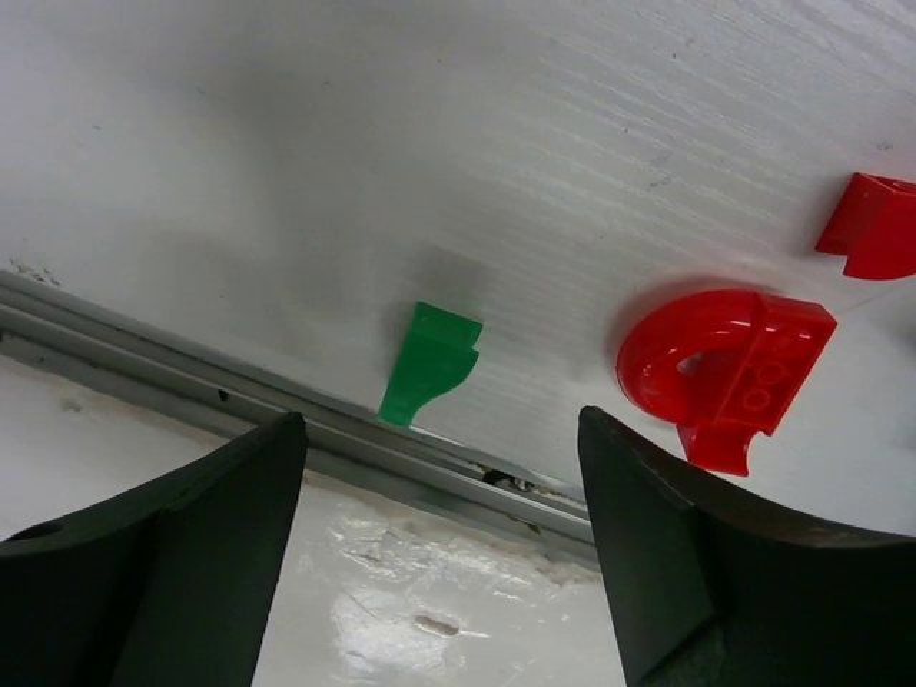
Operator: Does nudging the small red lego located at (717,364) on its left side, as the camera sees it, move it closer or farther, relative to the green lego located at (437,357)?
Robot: farther
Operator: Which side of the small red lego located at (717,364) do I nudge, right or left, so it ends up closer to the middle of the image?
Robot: right
